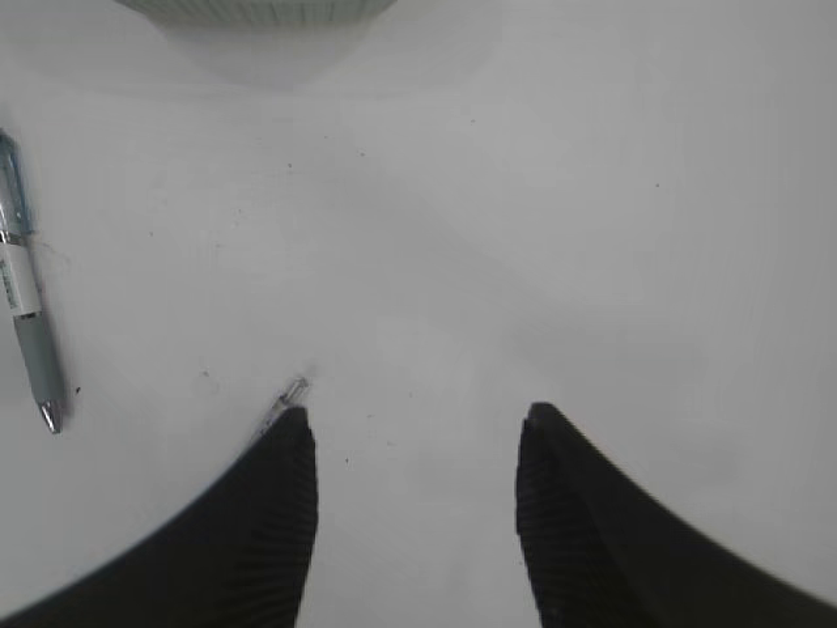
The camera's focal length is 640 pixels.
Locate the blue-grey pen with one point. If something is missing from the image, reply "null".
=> (28, 329)
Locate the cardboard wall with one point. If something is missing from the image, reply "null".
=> null
